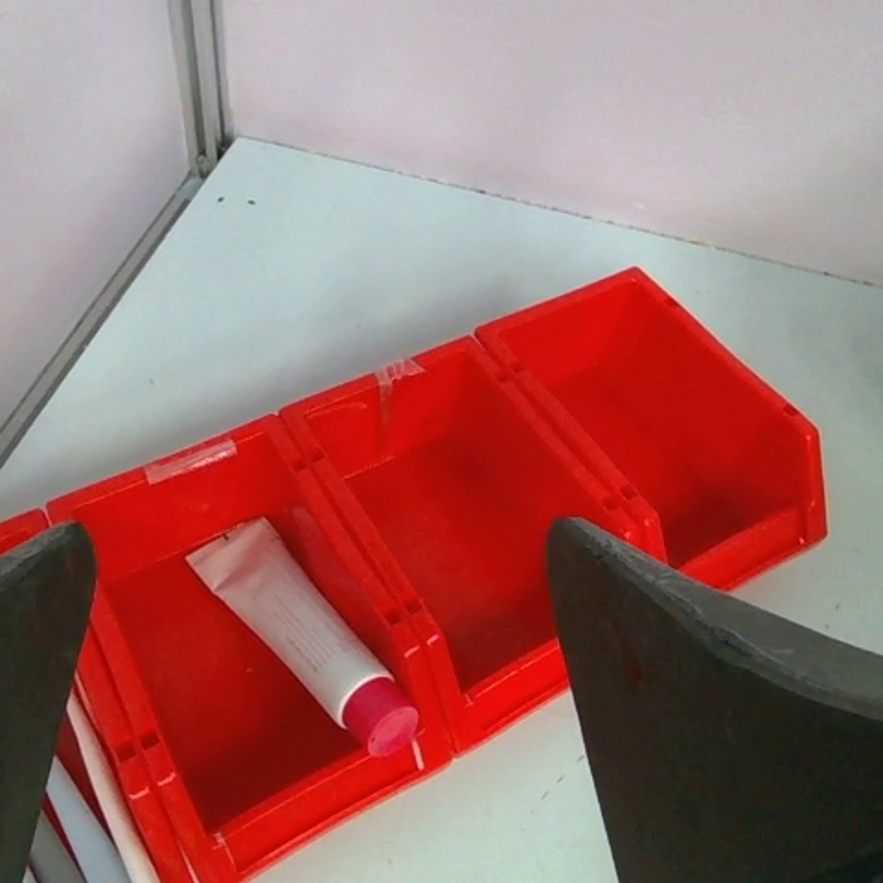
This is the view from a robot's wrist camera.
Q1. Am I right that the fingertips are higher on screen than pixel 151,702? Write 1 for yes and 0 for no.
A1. 1

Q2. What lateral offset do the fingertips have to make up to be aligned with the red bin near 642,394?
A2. right: 20.0cm

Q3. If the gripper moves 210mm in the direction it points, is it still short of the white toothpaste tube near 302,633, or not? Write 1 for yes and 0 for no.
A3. 0

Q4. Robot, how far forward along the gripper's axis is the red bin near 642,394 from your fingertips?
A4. 25.6cm

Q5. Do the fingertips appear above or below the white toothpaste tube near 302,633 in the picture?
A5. above

